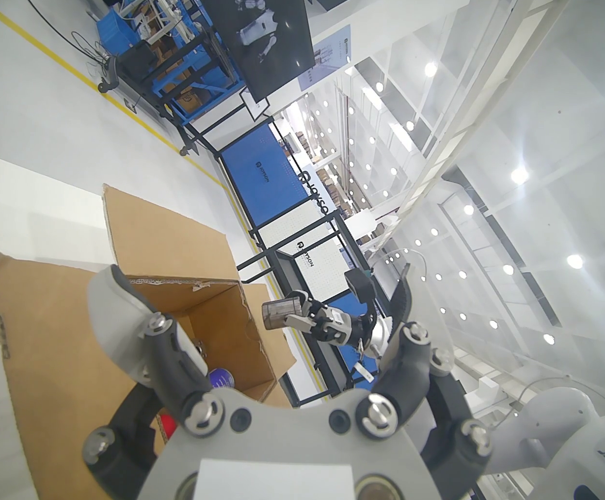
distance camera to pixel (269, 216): 3.37 m
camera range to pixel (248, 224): 3.43 m
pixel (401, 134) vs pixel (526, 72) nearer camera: pixel (526, 72)
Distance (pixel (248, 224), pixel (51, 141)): 2.43 m
